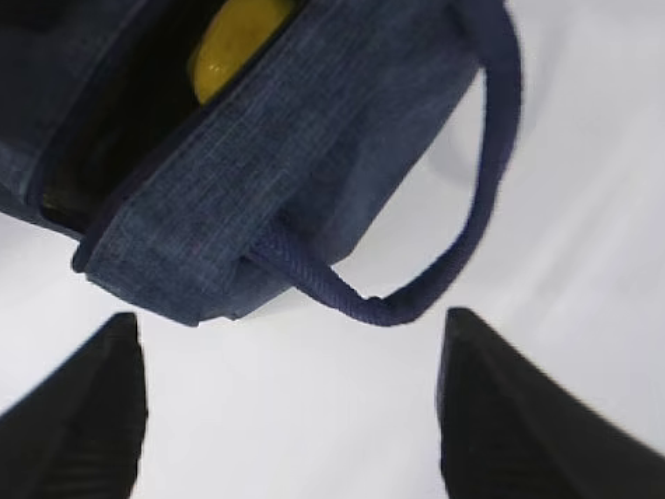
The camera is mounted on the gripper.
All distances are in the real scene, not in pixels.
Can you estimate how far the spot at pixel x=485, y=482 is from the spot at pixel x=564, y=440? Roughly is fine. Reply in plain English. Just about 2cm.
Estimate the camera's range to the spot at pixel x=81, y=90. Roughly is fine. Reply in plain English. 23cm from the camera.
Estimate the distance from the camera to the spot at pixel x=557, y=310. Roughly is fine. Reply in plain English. Roughly 39cm.
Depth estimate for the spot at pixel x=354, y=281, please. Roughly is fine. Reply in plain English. Depth: 40cm.
